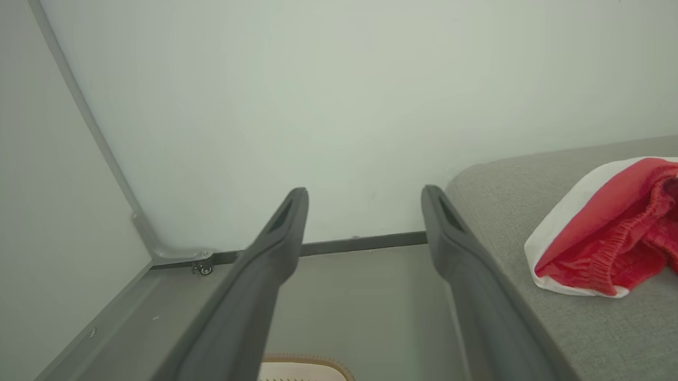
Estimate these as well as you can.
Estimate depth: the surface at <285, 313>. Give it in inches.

Approximately 30 inches.

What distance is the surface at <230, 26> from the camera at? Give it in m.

About 0.71 meters.

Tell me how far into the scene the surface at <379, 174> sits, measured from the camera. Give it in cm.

The surface at <379, 174> sits about 82 centimeters away.

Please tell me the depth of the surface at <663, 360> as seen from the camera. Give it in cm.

Its depth is about 17 centimeters.

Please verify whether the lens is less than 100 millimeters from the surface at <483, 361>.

Yes.

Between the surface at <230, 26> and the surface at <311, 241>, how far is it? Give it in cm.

It's about 63 centimeters.

